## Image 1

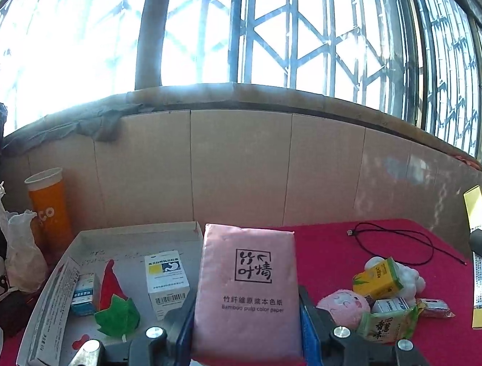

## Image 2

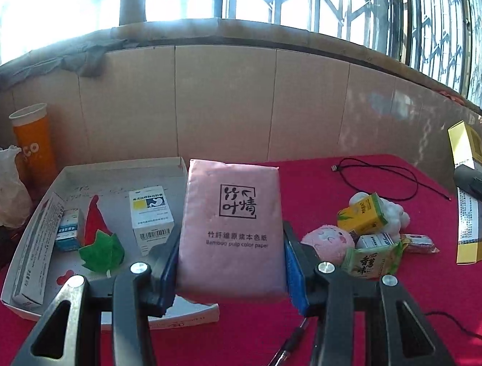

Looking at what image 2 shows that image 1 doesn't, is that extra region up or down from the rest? Down.
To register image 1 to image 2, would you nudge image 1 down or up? Up.
